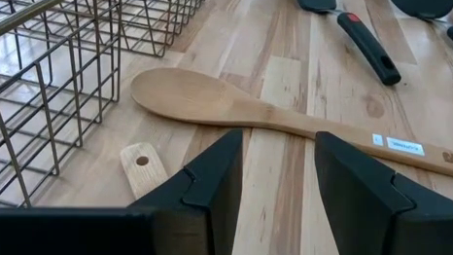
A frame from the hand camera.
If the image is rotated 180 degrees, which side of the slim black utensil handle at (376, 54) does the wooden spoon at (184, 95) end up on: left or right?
right
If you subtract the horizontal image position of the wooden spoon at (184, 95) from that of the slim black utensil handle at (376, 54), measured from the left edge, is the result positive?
yes
